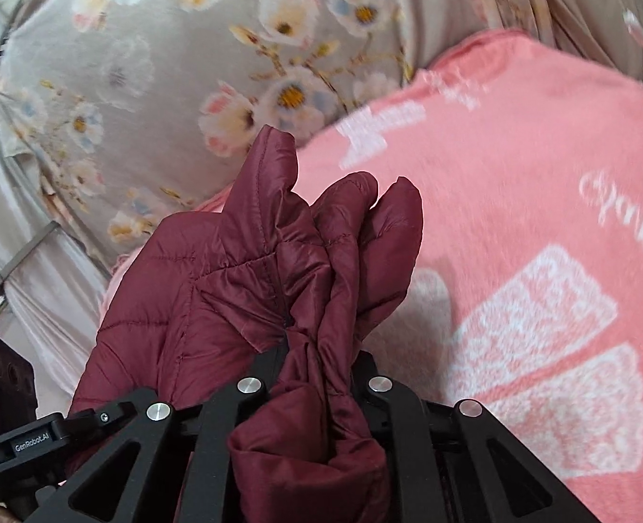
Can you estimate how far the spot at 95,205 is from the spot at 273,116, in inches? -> 28.5
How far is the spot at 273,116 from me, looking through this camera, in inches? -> 27.8
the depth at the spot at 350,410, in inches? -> 2.9
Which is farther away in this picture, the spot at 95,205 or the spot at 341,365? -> spot at 95,205
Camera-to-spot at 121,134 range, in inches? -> 26.2
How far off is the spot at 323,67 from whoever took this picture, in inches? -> 25.3
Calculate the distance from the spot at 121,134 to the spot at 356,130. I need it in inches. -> 26.7
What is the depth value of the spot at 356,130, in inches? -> 25.4
